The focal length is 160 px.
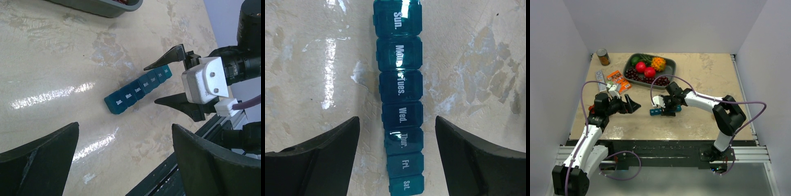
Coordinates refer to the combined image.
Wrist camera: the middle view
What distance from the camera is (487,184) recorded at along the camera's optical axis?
0.219 ft

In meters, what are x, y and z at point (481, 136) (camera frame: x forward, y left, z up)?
(0.202, -0.104, -0.046)

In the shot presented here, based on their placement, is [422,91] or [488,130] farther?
[488,130]

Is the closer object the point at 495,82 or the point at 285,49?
the point at 285,49

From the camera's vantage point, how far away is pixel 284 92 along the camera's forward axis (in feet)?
0.517

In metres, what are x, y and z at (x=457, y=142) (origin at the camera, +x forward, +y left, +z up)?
(0.096, -0.035, -0.026)

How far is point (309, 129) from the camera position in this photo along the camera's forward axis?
0.562 ft

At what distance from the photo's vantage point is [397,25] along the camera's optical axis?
13.1cm

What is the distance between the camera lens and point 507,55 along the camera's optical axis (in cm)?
17.5

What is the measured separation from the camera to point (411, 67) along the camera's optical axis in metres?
0.143

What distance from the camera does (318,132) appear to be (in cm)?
17.4

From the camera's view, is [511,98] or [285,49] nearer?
[285,49]

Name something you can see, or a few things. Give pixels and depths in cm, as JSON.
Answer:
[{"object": "organizer", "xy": [397, 53], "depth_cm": 13.7}]

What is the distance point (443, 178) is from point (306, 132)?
0.584ft

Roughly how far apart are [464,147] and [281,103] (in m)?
0.171

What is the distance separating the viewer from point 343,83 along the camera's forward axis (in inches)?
6.39

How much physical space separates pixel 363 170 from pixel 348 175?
83mm

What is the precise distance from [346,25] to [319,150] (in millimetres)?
119
